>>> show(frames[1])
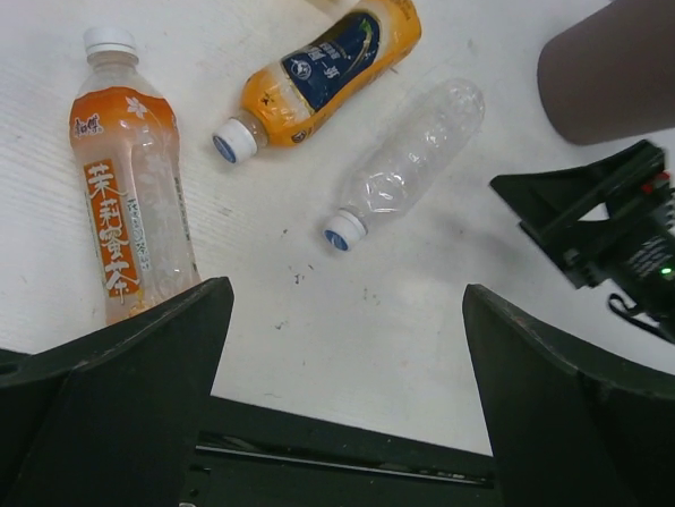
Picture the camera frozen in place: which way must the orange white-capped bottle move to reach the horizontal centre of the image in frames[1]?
right
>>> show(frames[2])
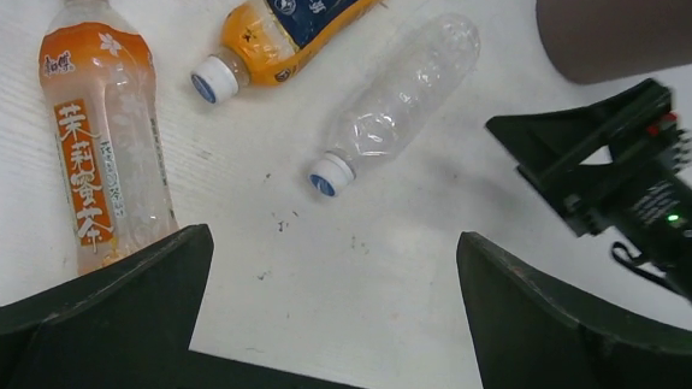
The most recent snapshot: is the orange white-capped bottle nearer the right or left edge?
left
